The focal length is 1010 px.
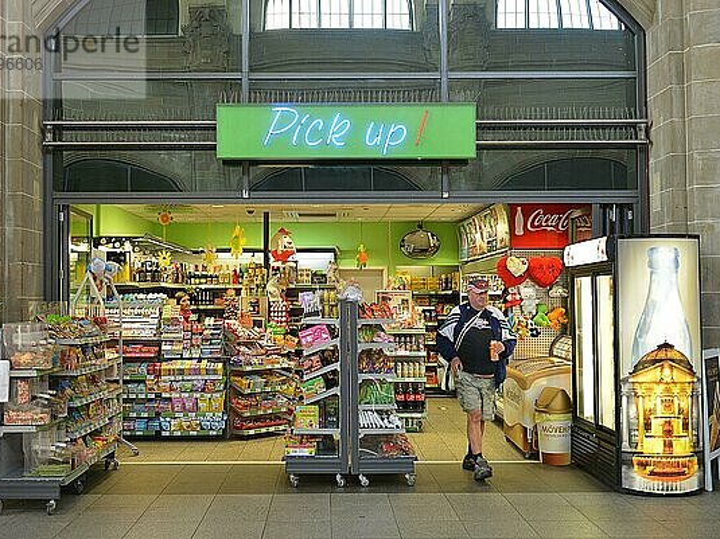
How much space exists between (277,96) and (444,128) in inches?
64.2

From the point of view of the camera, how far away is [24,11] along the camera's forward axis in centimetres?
918

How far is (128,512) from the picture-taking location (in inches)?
292

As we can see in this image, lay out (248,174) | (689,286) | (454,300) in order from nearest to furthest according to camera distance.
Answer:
1. (689,286)
2. (248,174)
3. (454,300)

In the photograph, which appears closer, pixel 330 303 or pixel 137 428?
pixel 330 303

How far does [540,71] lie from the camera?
32.0 ft

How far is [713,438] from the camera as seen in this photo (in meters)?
8.30

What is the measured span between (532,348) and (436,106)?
3653 mm

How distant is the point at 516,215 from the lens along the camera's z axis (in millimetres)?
13097

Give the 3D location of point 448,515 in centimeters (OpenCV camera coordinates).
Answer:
(64, 177, 729)

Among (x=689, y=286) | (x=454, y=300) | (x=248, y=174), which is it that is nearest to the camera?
(x=689, y=286)

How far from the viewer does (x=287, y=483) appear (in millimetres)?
8509

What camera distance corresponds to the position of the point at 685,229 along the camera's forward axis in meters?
8.90

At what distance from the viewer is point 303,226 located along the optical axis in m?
17.7

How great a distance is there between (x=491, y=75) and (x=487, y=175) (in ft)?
3.17

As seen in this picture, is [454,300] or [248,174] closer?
[248,174]

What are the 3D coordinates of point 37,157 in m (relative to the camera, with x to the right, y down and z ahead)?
(-2.99, -1.03, 9.35)

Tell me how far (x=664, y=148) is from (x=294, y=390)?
5054 millimetres

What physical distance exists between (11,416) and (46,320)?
879 mm

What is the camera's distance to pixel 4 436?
7.58m

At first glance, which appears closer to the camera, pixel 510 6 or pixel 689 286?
pixel 689 286

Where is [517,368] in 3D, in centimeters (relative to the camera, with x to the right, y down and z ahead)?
(164, 104, 1059)

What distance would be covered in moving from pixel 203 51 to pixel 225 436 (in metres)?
4.21
